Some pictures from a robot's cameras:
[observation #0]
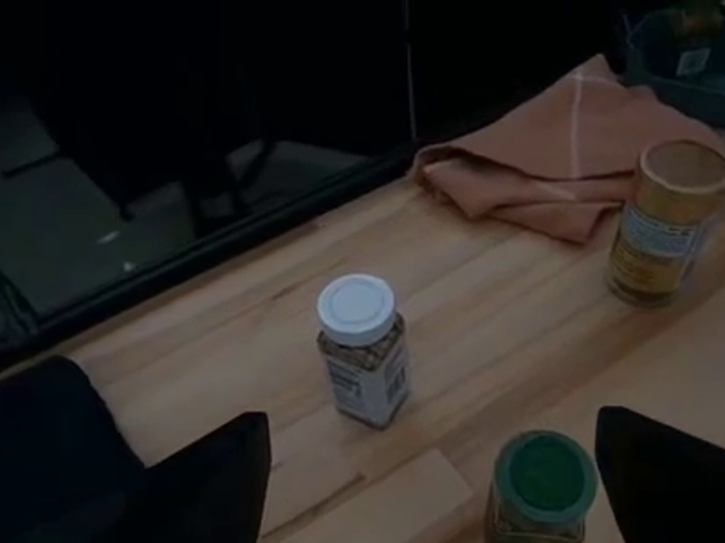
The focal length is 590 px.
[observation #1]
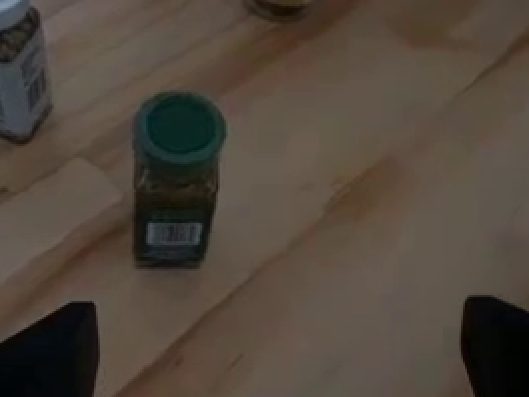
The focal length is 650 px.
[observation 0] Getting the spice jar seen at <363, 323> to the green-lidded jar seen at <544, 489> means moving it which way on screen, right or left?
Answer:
right
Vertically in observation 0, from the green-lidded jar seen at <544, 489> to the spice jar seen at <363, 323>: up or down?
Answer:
up
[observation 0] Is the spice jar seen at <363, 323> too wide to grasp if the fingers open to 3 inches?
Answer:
no
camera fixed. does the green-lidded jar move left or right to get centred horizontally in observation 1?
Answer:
right
